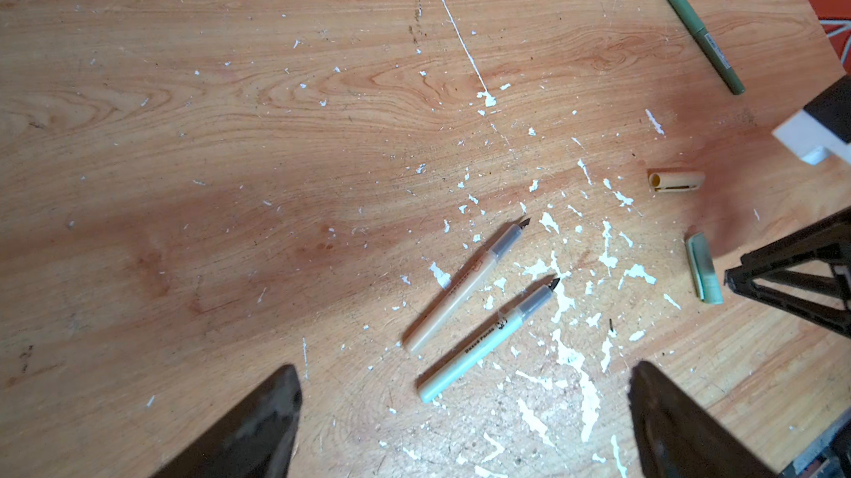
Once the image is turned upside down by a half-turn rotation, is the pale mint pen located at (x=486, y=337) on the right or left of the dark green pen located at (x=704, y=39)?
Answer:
right
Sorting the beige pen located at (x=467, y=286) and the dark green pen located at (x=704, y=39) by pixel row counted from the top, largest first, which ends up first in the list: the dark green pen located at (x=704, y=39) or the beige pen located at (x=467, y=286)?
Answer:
the beige pen
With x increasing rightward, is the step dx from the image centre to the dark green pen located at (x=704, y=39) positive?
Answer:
yes
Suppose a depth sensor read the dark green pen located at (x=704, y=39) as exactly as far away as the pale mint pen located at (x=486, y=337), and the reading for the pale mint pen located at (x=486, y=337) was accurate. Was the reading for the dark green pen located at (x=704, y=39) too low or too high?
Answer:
too low
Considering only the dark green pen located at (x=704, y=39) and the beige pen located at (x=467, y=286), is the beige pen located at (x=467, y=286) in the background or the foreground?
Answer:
the foreground
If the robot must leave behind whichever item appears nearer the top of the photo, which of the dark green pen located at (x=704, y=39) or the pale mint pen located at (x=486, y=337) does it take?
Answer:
the pale mint pen
